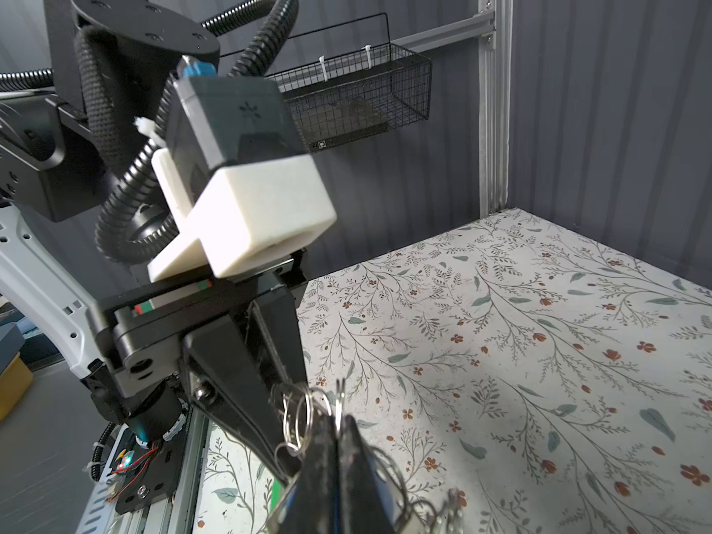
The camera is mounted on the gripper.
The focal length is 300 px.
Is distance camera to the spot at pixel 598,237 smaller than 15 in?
No
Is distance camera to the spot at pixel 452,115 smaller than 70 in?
Yes
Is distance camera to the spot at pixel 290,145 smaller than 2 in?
No
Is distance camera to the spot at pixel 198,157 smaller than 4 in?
Yes
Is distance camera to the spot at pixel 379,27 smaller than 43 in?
Yes
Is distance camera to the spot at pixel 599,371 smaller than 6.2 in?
No
